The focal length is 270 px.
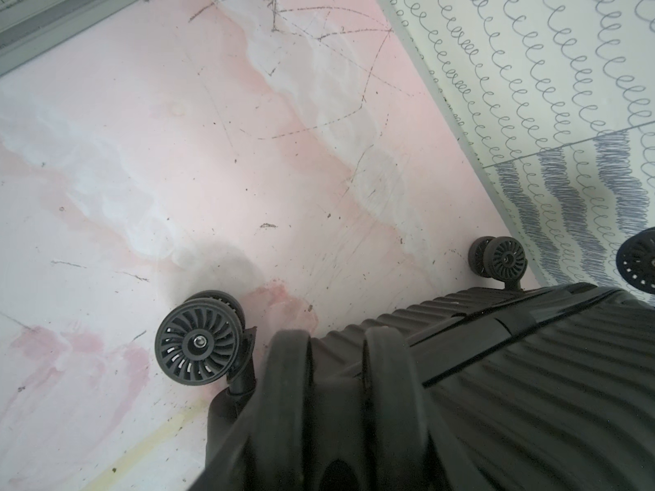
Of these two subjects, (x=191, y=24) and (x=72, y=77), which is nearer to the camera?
(x=72, y=77)

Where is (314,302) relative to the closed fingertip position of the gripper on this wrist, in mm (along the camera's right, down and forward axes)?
(-16, 3, 169)

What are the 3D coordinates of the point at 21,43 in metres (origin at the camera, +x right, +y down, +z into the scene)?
(-0.187, -0.117, 0.175)

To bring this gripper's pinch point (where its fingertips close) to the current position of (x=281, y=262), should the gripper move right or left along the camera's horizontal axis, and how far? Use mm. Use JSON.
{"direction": "left", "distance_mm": 45}

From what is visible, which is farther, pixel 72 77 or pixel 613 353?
pixel 72 77

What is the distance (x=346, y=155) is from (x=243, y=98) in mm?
105

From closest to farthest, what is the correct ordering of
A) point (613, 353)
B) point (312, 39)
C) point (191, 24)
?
point (613, 353), point (191, 24), point (312, 39)

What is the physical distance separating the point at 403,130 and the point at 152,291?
0.285 metres

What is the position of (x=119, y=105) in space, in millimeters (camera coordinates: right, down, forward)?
(-144, -92, 197)

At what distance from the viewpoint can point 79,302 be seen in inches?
7.45

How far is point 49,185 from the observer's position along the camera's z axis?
0.182 meters

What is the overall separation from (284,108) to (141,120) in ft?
0.360

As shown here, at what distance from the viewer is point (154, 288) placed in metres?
0.207

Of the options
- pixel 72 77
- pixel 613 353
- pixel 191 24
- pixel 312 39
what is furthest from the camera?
pixel 312 39

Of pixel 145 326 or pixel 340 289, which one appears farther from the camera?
pixel 340 289

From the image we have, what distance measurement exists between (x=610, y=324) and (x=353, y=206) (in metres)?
0.224

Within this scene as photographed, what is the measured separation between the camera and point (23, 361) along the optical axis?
178 millimetres

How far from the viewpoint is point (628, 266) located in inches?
9.98

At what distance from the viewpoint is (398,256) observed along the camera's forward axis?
311mm

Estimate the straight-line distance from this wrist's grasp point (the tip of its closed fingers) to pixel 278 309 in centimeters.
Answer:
16.0

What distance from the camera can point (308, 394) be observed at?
7.4 cm

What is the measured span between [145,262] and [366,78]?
0.856 ft

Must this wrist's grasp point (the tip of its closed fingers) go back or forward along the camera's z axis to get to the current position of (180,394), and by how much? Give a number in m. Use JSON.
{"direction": "forward", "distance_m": 0.120}

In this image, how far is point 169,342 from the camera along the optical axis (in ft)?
0.578

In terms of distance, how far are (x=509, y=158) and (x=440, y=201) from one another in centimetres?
12.8

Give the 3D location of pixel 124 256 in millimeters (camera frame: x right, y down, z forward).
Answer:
(-141, 7, 199)

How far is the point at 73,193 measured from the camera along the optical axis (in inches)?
7.36
